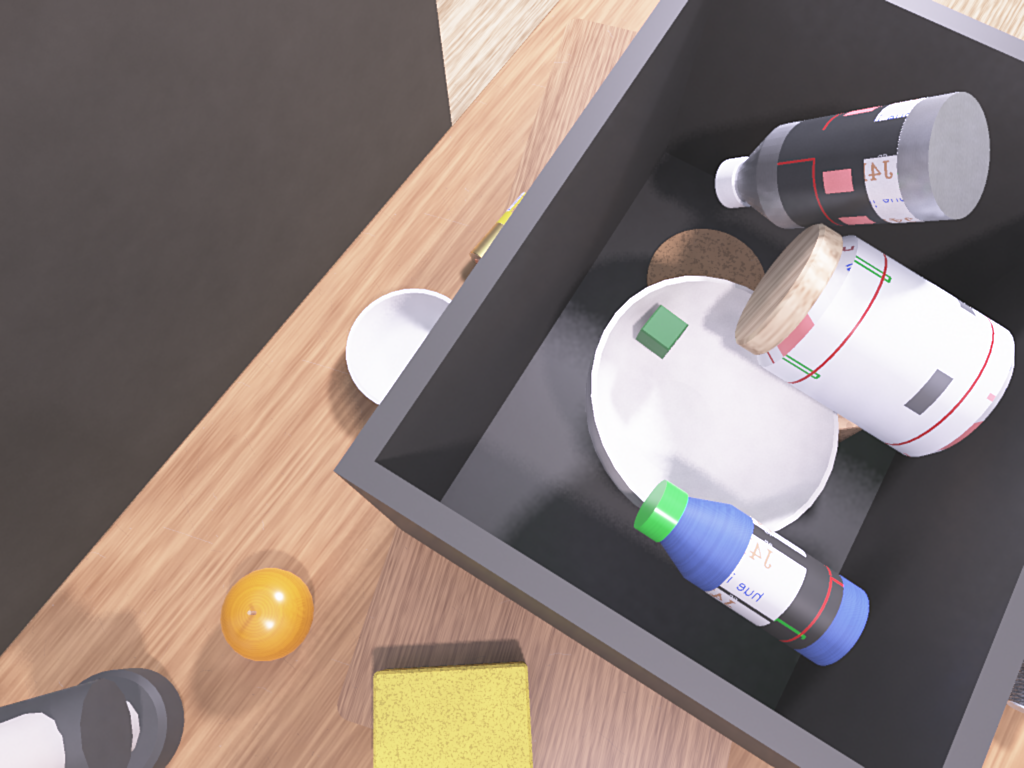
### How far does the bottle at 756,573 lie from the point of view of this shot in centimetres? Just the number.
37.4

### The cube at 661,331 is how far from the bottle at 756,573 in centimetres? Just the number.
15.7

### How much more distant from the viewpoint is the surface at 496,523 than the cube at 661,331 in centimetres? Just the number.
9.5

